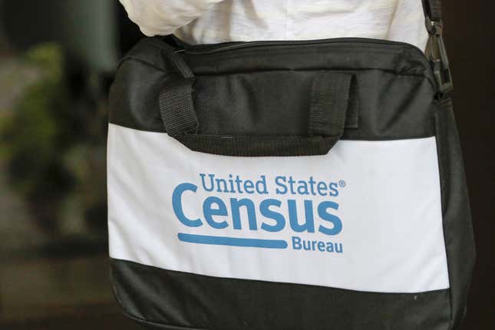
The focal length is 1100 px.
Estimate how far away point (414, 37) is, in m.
1.305
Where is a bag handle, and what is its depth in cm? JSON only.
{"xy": [318, 129], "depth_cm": 121.5}
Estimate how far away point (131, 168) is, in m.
1.355
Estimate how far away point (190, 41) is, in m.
1.338
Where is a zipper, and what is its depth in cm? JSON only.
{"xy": [288, 44], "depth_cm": 124.1}
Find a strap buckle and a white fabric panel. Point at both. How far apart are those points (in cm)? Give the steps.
Strap buckle: at (439, 57), depth ≈ 125.4 cm
White fabric panel: at (348, 173), depth ≈ 121.7 cm
Gap across the image ≈ 17.0 cm
Depth gap = 125.4 - 121.7 = 3.7 cm
Distance = √(gap across the image² + depth gap²) = √(17.0² + 3.7²) = 17.4 cm
